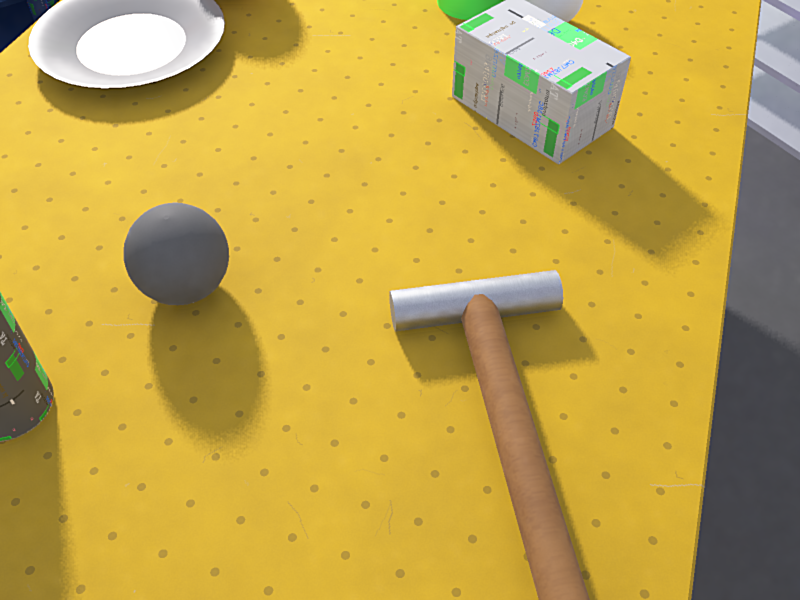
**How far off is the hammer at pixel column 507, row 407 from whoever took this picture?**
0.479 metres

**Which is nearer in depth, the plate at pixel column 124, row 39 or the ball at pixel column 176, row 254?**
the ball

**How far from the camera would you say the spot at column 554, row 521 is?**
0.435 metres

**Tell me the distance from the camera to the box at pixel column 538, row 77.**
0.618 metres

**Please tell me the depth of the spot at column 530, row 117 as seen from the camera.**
0.648 metres

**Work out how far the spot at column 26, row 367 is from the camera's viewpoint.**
0.470 metres

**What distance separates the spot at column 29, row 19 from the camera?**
2.060 metres

